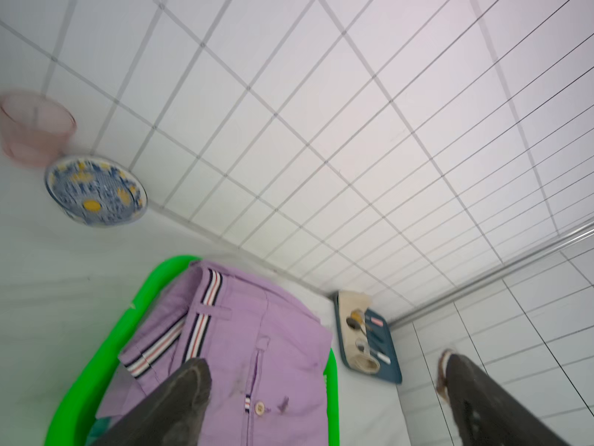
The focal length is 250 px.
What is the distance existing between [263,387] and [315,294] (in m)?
0.422

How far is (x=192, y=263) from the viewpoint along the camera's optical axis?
40.3 centimetres

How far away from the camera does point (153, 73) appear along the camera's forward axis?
0.384 meters

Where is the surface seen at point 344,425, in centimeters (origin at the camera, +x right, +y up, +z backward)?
(11.1, -43.9, -57.4)

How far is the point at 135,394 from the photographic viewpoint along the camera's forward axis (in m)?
0.262

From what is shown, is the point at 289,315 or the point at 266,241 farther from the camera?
the point at 266,241

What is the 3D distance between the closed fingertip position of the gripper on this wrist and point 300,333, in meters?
0.395

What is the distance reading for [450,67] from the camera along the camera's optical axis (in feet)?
1.314

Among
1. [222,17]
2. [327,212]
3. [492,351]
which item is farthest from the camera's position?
[492,351]

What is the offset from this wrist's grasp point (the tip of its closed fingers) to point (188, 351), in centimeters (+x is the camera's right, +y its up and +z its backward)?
(-13.8, -9.7, -21.9)

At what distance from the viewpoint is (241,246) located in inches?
24.64

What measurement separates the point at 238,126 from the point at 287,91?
0.101 metres

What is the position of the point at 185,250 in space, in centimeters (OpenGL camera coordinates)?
(-23.0, -5.3, -53.2)

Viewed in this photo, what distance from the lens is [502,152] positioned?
1.646 ft

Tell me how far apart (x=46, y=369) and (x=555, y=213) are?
1.046 m

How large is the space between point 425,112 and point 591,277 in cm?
66.6

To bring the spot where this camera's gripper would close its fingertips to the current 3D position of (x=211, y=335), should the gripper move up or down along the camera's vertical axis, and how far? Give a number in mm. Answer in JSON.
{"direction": "down", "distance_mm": 91}

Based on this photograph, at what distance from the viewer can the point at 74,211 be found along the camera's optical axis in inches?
16.54

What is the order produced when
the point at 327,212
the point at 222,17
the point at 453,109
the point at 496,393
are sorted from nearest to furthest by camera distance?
the point at 496,393 < the point at 222,17 < the point at 453,109 < the point at 327,212

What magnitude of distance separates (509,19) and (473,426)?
533 millimetres

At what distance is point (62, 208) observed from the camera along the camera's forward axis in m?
0.414

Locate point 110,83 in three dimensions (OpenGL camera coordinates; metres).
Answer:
(-0.279, 0.197, -0.391)

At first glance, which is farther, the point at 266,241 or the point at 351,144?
the point at 266,241

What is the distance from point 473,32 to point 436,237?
44.4cm

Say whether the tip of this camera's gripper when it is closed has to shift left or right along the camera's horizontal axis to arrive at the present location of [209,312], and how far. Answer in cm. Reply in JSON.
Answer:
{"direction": "left", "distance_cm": 12.5}

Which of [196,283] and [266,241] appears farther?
[266,241]

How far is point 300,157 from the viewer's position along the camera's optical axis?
472 millimetres
